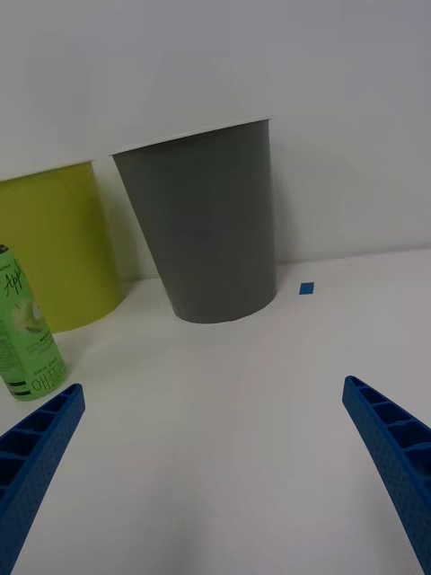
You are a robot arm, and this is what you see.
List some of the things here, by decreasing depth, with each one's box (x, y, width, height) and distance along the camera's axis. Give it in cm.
- blue square: [299, 282, 15, 13]; 50.0 cm
- yellow bin: [0, 163, 121, 169]; 47.1 cm
- dark gray bin: [114, 120, 162, 203]; 38.9 cm
- green can: [0, 244, 66, 157]; 37.4 cm

